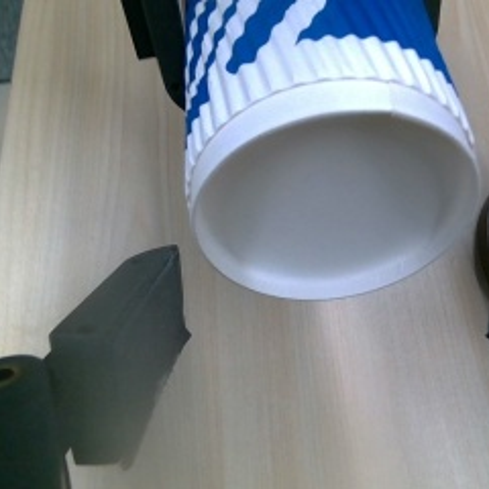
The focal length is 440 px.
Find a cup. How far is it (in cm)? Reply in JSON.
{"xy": [333, 174], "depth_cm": 8.4}
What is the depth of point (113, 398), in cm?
6.8
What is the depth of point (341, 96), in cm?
6.7
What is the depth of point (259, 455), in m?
0.180
